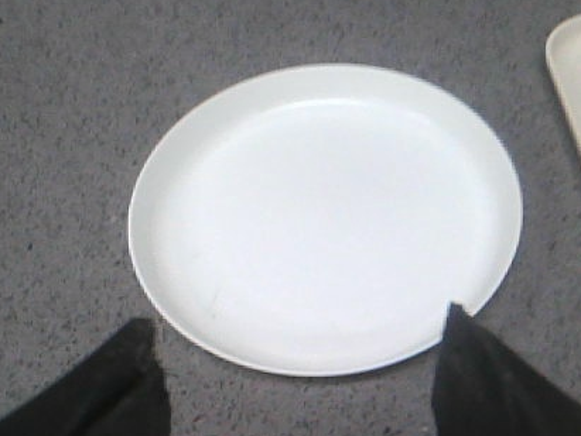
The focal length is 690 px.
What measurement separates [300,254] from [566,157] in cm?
14.3

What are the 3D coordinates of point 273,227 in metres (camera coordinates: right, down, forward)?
(-0.008, 0.005, 0.343)

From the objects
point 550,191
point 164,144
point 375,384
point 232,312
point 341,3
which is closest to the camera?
point 375,384

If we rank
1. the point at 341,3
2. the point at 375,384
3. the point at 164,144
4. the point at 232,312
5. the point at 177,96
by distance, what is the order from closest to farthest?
the point at 375,384, the point at 232,312, the point at 164,144, the point at 177,96, the point at 341,3

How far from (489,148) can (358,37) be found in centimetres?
13.0

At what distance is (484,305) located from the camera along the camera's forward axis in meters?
0.304

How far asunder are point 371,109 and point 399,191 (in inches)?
2.19

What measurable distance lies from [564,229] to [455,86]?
0.357 ft

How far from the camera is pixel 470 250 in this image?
0.318 m

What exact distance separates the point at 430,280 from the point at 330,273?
0.046 metres

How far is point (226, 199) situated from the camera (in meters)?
0.356

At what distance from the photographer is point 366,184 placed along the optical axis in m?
0.353

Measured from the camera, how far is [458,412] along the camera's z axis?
10.4cm

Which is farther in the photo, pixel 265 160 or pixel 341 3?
pixel 341 3

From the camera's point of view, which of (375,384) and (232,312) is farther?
(232,312)

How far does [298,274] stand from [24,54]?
0.831ft

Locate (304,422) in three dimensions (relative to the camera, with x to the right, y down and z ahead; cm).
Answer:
(0.6, 8.3, 28.1)

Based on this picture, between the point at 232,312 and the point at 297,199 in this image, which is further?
the point at 297,199

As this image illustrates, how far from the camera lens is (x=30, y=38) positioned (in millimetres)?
462

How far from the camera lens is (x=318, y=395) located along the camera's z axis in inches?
11.32

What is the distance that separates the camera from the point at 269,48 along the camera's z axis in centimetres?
42.7

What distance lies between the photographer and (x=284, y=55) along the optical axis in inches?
16.61

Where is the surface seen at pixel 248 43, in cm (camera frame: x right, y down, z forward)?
(-2.6, -11.0, 43.3)
